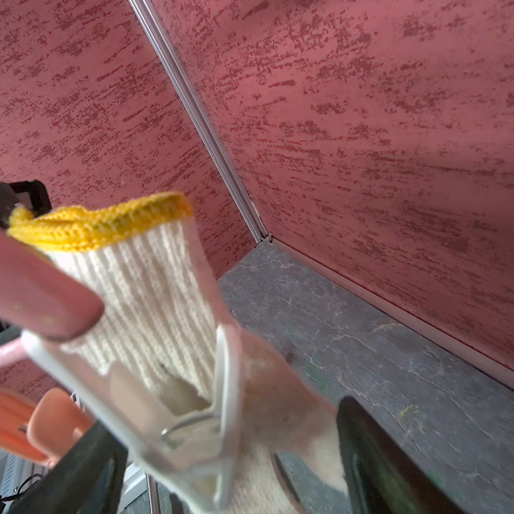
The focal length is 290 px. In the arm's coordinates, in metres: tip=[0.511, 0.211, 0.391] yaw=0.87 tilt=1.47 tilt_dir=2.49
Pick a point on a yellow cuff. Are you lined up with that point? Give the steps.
Yellow cuff: at (100, 223)
Going straight down, the gripper lands at: (234, 415)
Gap right in the image: about -0.002 m
Gap up in the image: about 0.009 m
Image right, in the arm's axes = (cos(yaw), sin(yaw)) = (cos(0.87), sin(0.87)) = (0.645, 0.764)
Image up, in the arm's axes = (-sin(yaw), cos(yaw)) = (-0.764, 0.645)
Move = gap right * image right + gap up * image up = -0.002 * (0.645, 0.764) + 0.009 * (-0.764, 0.645) = (-0.008, 0.004) m
Goal = tip + move = (0.511, 0.211) + (-0.008, 0.004) = (0.503, 0.215) m
Distance to move = sqrt((-0.008)^2 + 0.004^2) = 0.009 m
Lined up (within 0.02 m)? 0.009 < 0.02, so yes
